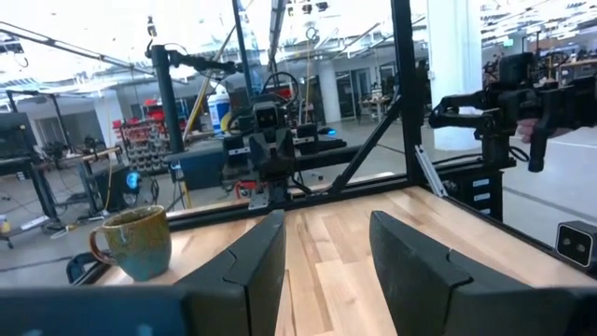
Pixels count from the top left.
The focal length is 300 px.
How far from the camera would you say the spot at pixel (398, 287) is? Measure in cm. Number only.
8.1
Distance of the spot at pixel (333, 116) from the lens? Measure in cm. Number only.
457.9
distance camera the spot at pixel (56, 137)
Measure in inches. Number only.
161.1
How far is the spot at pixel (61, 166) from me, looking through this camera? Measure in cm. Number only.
384.7
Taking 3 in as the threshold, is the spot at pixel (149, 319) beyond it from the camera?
No.
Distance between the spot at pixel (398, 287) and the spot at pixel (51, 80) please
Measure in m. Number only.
5.304
